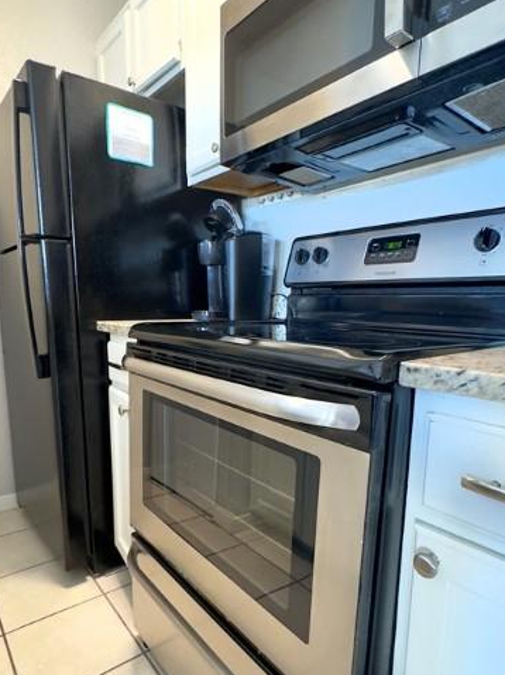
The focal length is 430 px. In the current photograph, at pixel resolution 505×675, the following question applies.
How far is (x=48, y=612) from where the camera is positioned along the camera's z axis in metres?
1.38

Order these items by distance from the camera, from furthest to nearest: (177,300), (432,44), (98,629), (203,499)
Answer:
(177,300) → (98,629) → (203,499) → (432,44)

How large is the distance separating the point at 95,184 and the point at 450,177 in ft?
3.60

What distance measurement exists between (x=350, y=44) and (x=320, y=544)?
95 cm

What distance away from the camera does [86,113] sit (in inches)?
57.8

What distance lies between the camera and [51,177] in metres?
1.41

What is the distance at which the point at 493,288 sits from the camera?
99cm

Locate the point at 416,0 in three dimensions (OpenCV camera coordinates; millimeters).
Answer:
(274, -563, 804)

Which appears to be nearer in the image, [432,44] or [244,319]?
[432,44]

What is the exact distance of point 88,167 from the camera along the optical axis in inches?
57.9

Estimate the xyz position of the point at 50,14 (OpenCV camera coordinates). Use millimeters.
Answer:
(-970, -1508, 2137)

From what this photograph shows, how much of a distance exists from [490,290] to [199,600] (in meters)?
0.96

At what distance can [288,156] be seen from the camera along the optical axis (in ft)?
3.97

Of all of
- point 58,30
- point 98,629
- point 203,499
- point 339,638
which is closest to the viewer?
point 339,638

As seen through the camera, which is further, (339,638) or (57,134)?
(57,134)

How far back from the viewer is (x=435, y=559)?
58 cm

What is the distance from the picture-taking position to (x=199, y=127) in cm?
149

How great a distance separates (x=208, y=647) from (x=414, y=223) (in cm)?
114

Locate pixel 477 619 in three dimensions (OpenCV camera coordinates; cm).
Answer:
(29, 37, 54)

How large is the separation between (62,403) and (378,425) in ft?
3.95

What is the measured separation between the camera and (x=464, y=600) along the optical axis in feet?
1.80

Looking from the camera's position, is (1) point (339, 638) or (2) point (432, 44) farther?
(2) point (432, 44)

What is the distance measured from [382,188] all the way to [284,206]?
43 cm
